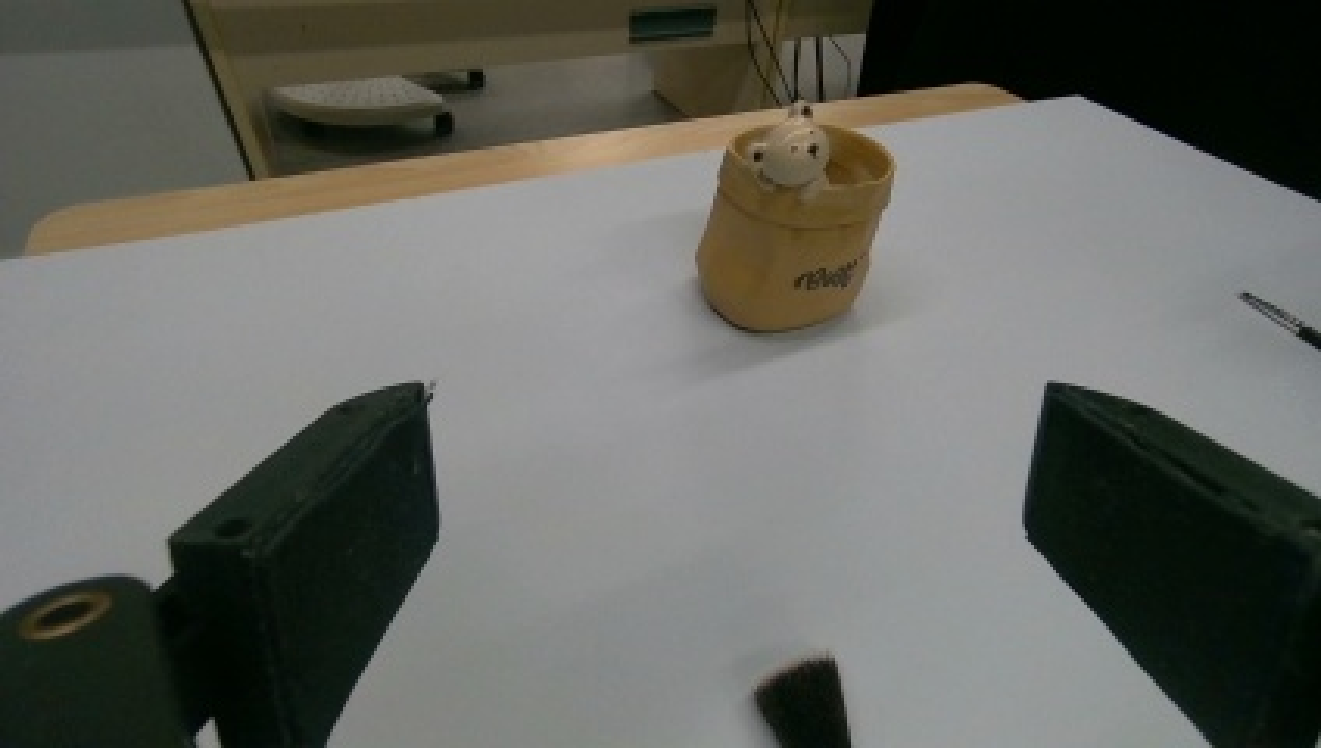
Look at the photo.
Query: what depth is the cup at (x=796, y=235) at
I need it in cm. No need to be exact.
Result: The cup at (x=796, y=235) sits about 29 cm away.
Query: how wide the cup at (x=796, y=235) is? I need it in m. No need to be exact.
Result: 0.08 m wide.
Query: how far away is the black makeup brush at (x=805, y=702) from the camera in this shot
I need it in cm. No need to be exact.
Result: 20 cm or so.
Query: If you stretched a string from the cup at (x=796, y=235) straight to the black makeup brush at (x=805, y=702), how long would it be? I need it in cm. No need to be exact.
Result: Just about 18 cm.
